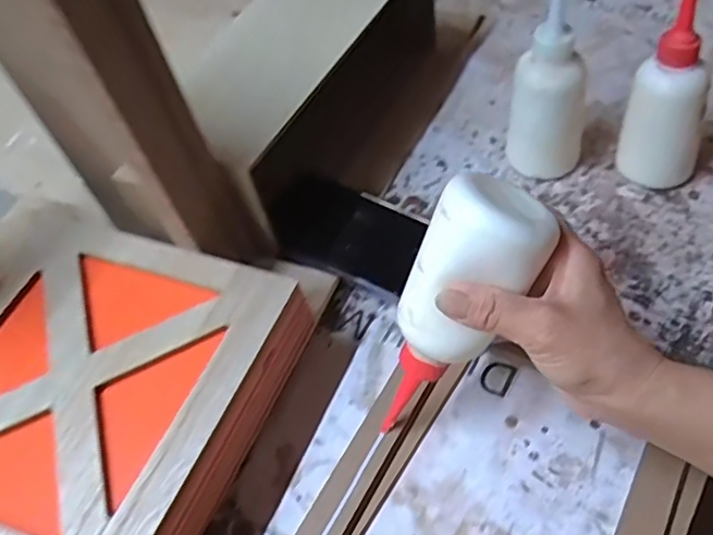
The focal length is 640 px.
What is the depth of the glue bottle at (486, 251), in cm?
35.7
